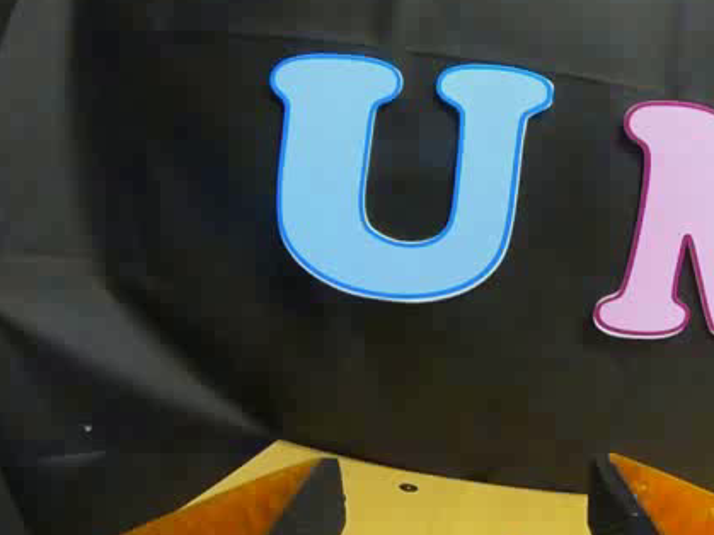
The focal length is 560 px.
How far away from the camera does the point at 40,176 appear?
0.706 m

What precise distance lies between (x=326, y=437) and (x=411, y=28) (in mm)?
645

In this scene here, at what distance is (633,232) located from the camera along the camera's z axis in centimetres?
55.2

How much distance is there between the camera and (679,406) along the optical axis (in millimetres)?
584

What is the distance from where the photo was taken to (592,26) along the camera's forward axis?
523mm

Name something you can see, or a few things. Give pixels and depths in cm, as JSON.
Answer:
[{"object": "wooden table", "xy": [438, 523], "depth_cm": 61.9}, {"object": "black cloth wall", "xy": [578, 21], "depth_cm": 52.6}]

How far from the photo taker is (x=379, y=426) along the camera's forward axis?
741 millimetres

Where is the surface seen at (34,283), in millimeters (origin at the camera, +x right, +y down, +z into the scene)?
(-484, 38, 710)

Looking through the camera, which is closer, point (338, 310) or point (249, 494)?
point (249, 494)

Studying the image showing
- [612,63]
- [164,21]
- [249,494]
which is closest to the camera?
[249,494]

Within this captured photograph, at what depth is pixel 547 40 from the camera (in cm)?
53.9

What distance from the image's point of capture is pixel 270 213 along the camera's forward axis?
68.6cm

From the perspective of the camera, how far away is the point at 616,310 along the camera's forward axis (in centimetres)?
57.1

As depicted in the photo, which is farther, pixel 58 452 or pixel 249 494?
pixel 58 452

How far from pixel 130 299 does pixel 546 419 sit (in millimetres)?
623

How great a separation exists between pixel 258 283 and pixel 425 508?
1.321 ft

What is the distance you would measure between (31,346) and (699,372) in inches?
35.89

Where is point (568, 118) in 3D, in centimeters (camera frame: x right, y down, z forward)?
(23.1, -18.8, 54.9)
